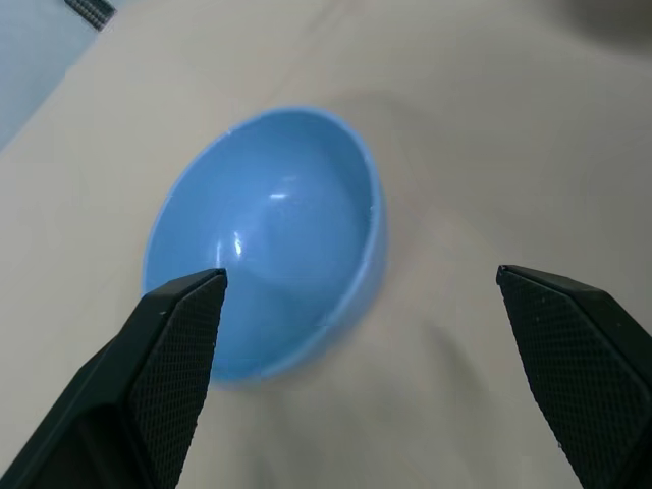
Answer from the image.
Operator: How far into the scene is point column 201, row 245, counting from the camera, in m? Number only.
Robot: 0.246
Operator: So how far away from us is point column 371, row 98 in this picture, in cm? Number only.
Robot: 26.4
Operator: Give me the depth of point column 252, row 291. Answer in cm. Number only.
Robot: 23.5
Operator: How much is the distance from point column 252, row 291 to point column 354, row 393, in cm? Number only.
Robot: 8.5
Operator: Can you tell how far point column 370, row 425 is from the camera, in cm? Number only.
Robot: 18.0
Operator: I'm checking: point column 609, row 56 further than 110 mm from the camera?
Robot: Yes.
